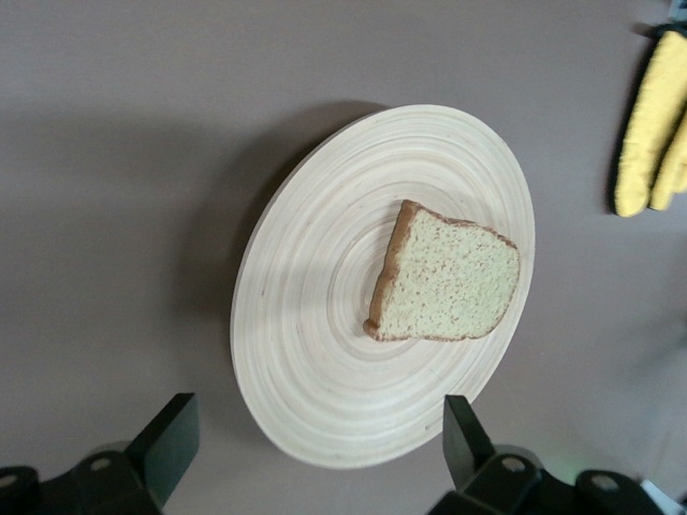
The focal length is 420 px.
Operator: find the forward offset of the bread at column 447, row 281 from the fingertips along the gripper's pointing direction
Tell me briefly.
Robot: Roughly 20.7 centimeters ahead of the tips.
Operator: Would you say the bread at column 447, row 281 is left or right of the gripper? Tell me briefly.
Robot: right
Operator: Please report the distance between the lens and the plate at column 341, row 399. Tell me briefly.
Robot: About 35.4 centimeters from the camera.
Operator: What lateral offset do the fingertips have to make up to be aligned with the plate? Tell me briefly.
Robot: From here, 0.6 centimeters right.
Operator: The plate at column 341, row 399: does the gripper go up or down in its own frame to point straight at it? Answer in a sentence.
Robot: It's down.
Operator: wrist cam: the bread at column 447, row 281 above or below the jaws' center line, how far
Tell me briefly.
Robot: Just 2.7 centimeters up.
